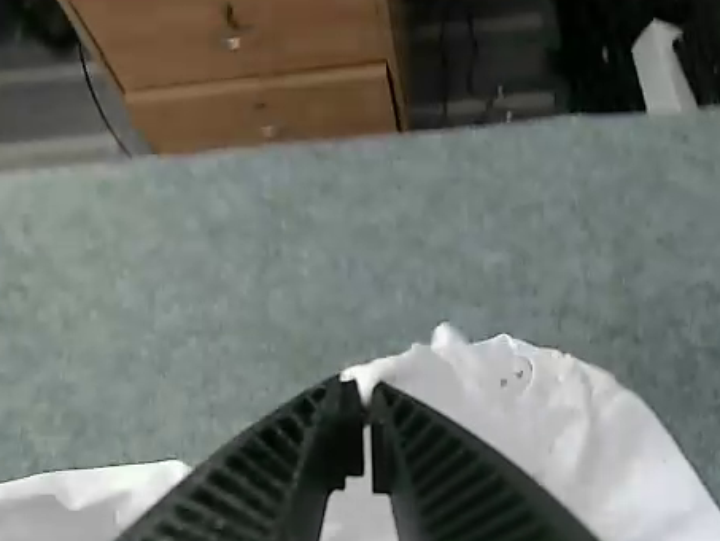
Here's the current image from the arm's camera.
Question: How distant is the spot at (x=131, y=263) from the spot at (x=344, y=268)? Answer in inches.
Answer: ~6.1 inches.

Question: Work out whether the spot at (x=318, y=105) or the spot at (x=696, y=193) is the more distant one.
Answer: The spot at (x=318, y=105).

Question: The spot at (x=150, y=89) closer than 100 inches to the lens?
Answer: Yes.

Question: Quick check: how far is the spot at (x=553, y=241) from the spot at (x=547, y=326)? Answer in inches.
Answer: ~2.2 inches.

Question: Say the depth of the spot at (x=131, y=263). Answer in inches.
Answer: ~19.9 inches.

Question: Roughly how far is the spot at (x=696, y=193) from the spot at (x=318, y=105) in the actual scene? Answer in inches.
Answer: ~40.7 inches.

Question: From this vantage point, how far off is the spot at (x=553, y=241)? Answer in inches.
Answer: ~16.5 inches.

